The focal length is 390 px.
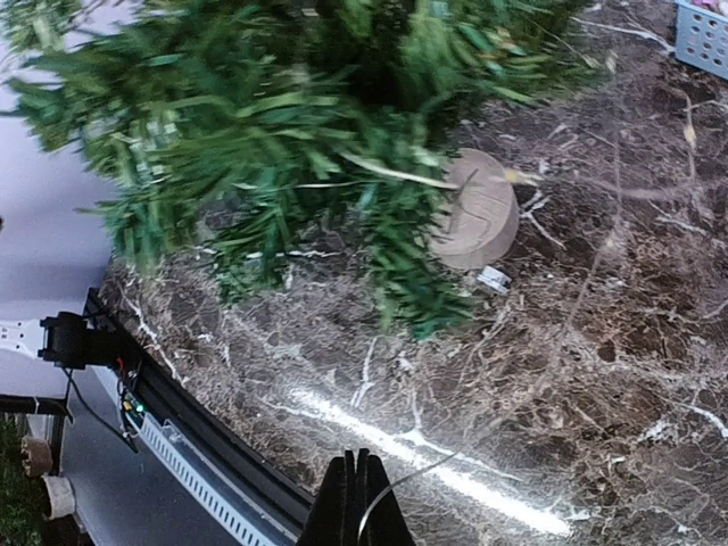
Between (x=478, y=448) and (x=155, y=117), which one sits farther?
(x=478, y=448)

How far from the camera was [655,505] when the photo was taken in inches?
8.03

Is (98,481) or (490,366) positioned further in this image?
(98,481)

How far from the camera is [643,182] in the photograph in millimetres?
263

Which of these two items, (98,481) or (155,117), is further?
(98,481)

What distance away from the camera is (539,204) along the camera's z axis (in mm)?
309

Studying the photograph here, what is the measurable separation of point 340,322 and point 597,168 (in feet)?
0.929

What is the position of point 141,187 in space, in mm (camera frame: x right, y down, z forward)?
(-72, -30, 118)

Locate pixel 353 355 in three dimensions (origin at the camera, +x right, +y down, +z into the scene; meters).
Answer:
(0.000, 0.078, 0.370)

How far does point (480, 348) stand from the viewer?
31.1 cm

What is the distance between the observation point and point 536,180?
1.033 feet

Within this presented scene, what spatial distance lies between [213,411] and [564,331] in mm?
404

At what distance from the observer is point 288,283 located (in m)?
0.428

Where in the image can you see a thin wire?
(406, 478)

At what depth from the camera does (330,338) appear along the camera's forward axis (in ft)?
1.264

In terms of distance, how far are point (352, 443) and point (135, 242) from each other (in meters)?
0.296

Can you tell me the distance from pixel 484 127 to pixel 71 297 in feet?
2.693

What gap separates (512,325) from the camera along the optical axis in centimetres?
30.1
